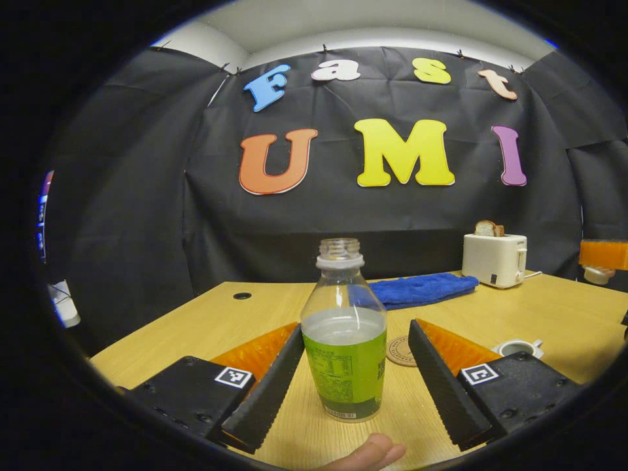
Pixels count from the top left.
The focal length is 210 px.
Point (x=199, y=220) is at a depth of 67.4 centimetres.
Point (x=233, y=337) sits 27.6 centimetres from the camera.
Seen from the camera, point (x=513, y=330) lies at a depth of 17.4 centimetres.
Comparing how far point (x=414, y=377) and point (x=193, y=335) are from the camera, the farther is point (x=193, y=335).
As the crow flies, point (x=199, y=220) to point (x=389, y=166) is 67.0 centimetres.
